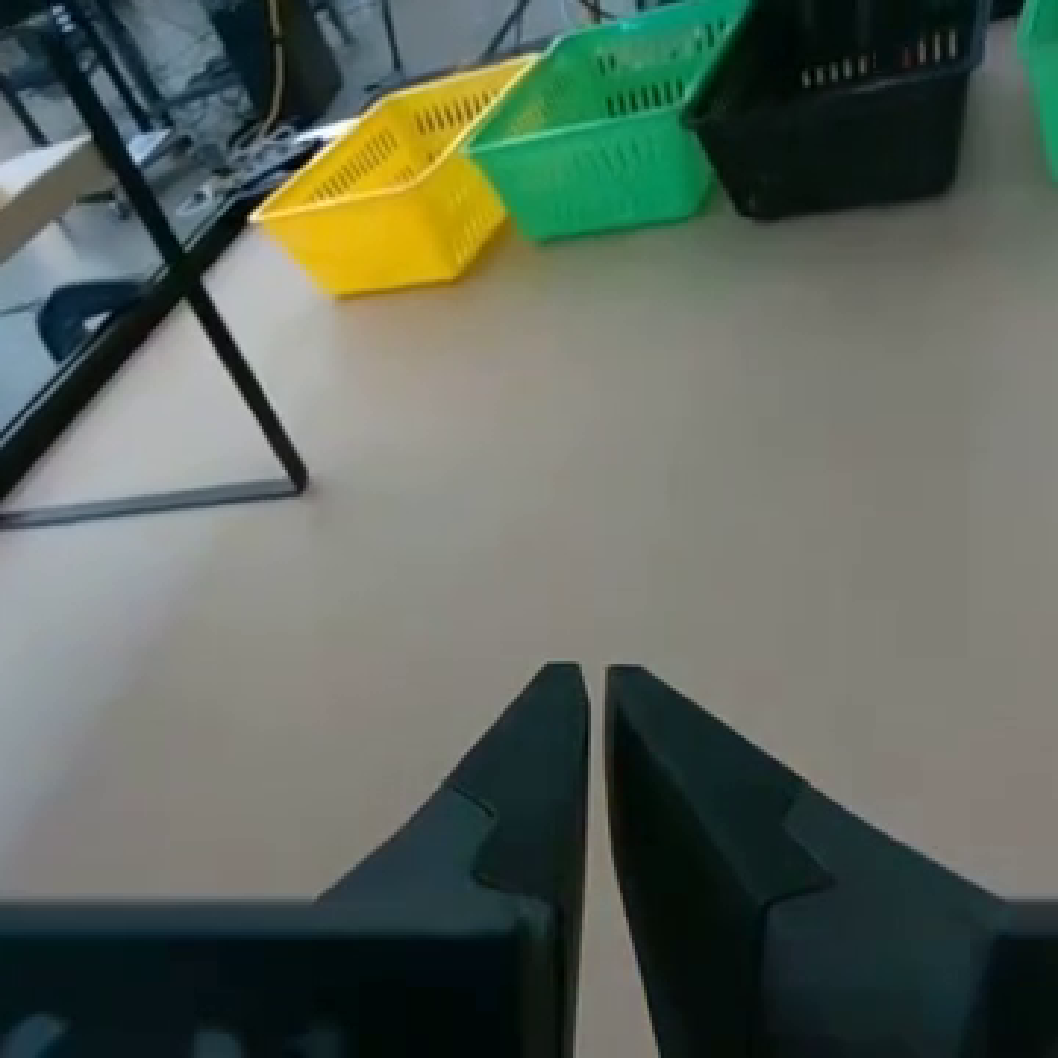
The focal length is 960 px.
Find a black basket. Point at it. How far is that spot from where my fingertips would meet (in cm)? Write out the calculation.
Where the fingertips would meet: at (596, 703), depth ≈ 11.0 cm
Black basket: at (824, 116), depth ≈ 38.1 cm
Forward = object depth - fingertip depth = 38.1 - 11.0 = 27.1 cm
Right of the fingertips ≈ 11.7 cm
Down from the fingertips ≈ -18.9 cm
Distance = √(forward² + right² + down²) = √(27.1² + 11.7² + (-18.9)²) = 35.1 cm
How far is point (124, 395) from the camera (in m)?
0.549
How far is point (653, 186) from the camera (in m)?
0.449
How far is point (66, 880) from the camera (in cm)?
28.2
